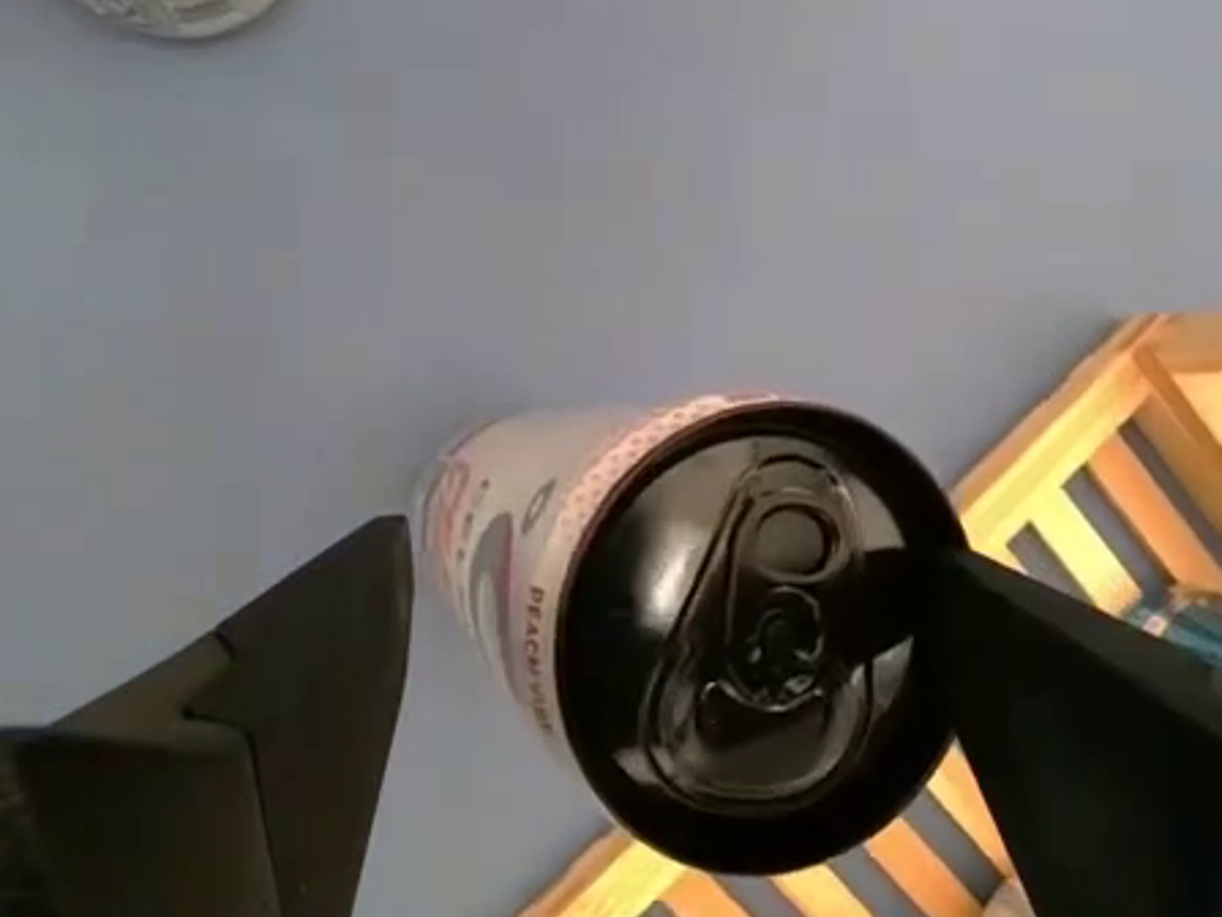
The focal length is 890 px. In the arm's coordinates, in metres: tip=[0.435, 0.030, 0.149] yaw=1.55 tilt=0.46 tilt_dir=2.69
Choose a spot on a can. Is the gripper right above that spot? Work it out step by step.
Can: pixel (666, 549)
Where the gripper would land: (707, 589)
Offset right in the image ≈ -0.006 m
Offset up in the image ≈ 0.005 m
Image right, in the arm's axes = (cos(yaw), sin(yaw)) = (cos(1.55), sin(1.55)) = (0.021, 1.000)
Image up, in the arm's axes = (-sin(yaw), cos(yaw)) = (-1.000, 0.021)
Move = offset right · image right + offset up · image up = -0.006 · (0.021, 1.000) + 0.005 · (-1.000, 0.021) = (-0.005, -0.006) m
Goal = tip + move = (0.435, 0.030) + (-0.005, -0.006) = (0.430, 0.024) m
Distance to move = √((-0.005)² + (-0.006)²) = 0.008 m
Lined up (within 0.02 m)? 0.008 < 0.02, so yes
